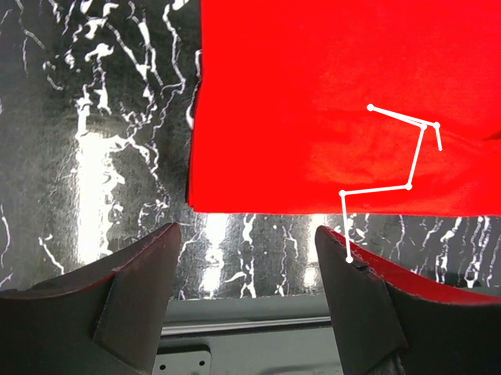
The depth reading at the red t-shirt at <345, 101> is 0.32 metres.
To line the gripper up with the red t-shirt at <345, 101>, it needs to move 0.10 metres to the right.
